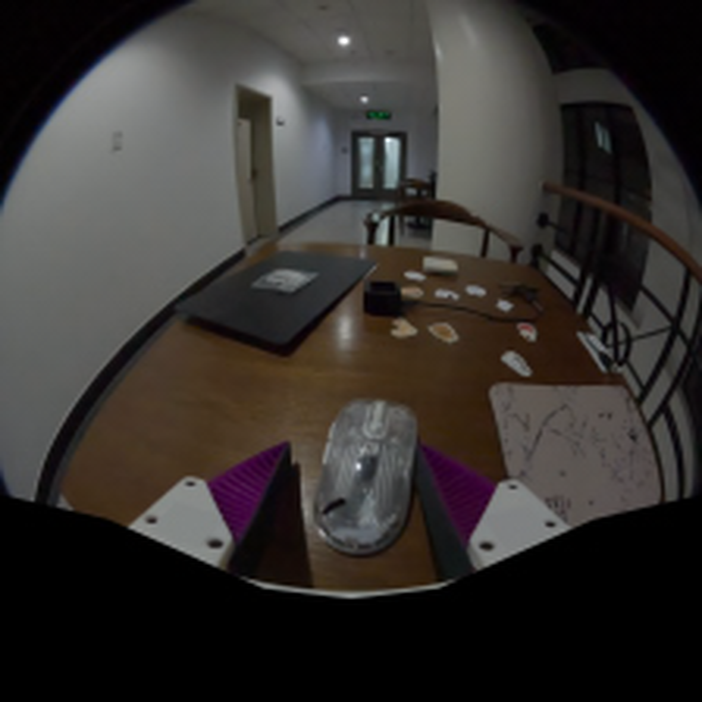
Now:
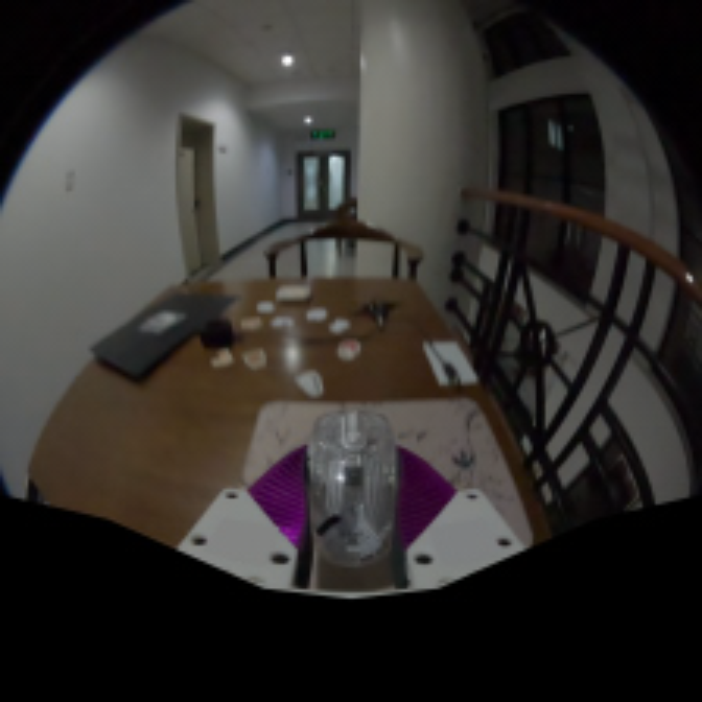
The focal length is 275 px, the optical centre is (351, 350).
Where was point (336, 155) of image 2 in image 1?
[392, 136]
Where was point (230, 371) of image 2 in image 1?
[421, 344]
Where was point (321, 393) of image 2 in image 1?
[531, 375]
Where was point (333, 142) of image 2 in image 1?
[389, 123]
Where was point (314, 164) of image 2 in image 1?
[370, 144]
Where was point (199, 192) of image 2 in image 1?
[255, 163]
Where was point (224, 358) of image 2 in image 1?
[406, 329]
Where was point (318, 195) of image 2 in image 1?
[373, 175]
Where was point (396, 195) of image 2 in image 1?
[481, 180]
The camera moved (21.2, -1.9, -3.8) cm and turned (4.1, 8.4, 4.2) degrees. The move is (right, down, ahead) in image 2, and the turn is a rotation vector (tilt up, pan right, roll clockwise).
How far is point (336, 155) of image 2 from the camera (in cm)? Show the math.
Same point in image 1: (392, 136)
Lens distortion: too large to triangulate
Depth by eye ~ 536.9 cm
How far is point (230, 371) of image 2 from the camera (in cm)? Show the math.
Same point in image 1: (421, 344)
Lens distortion: too large to triangulate
Depth by eye ~ 36.9 cm
